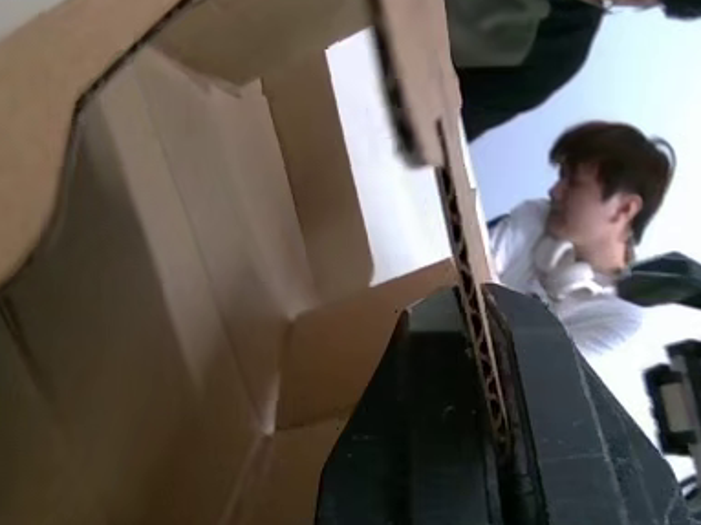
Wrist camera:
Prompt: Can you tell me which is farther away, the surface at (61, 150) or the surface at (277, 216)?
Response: surface at (277, 216)

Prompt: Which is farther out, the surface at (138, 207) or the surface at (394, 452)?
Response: surface at (138, 207)

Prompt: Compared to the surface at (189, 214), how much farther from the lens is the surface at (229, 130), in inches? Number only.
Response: 1.3

